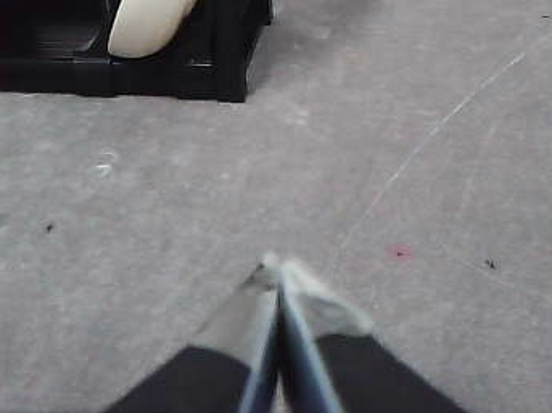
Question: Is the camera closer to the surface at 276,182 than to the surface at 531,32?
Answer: yes

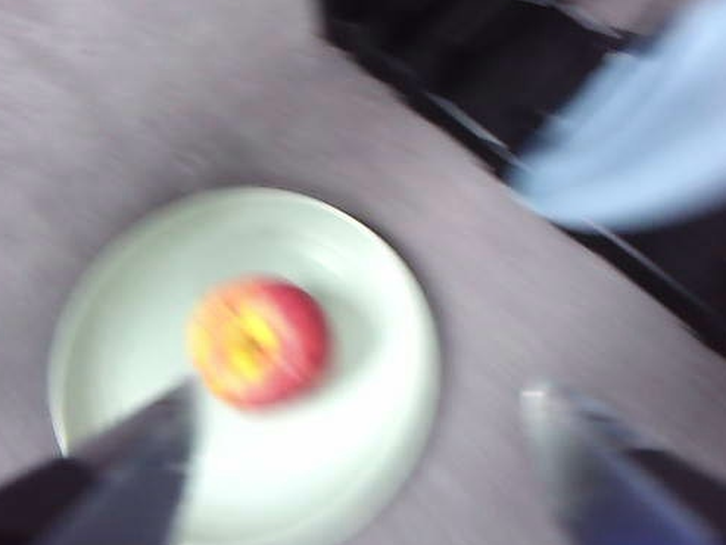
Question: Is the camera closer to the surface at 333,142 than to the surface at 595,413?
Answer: no

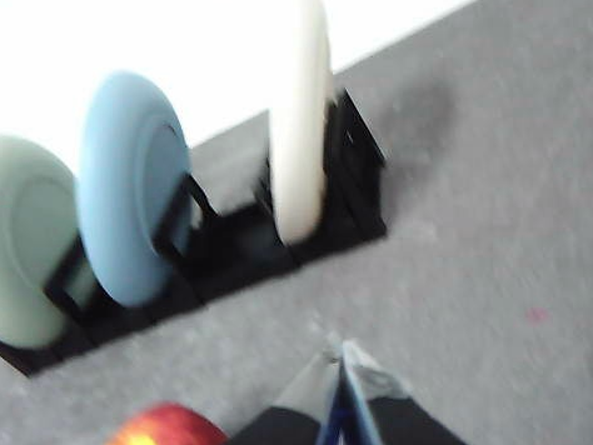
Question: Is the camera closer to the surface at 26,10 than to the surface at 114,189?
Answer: no

